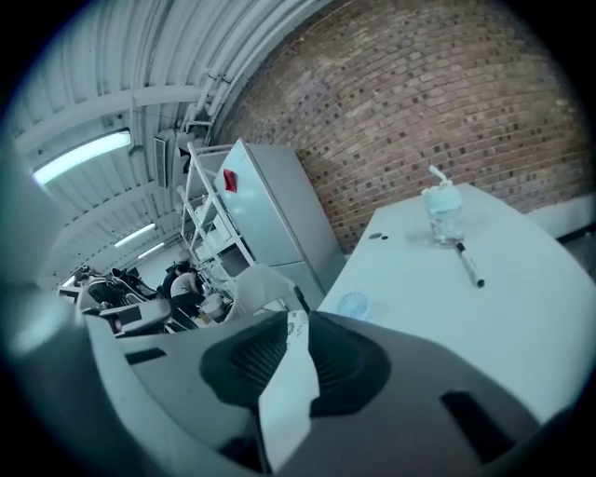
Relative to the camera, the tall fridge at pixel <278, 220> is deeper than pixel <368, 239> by 10.8 inches.
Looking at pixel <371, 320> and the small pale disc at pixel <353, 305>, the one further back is the small pale disc at pixel <353, 305>.
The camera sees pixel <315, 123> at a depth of 37.7 inches.
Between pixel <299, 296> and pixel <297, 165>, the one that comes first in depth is pixel <299, 296>.
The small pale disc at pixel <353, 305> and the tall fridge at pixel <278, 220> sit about 25.8 inches from each other.
